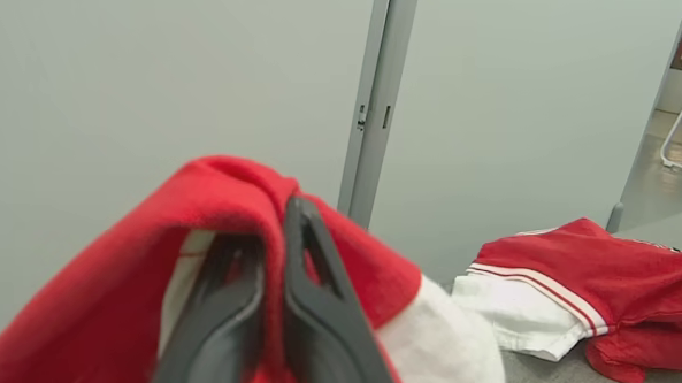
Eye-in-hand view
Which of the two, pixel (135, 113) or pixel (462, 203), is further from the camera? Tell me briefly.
Comparing how far pixel (135, 113) and pixel (462, 203) are from the camera, the farther is pixel (462, 203).
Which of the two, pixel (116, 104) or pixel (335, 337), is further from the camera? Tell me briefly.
Comparing how far pixel (116, 104) and pixel (335, 337) are from the camera, the farther is pixel (116, 104).
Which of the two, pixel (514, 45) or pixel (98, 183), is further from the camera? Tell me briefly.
Comparing how far pixel (514, 45) and pixel (98, 183) are from the camera, the farther is pixel (514, 45).
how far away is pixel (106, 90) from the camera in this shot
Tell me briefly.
Pixel (106, 90) is at a depth of 54.3 cm.
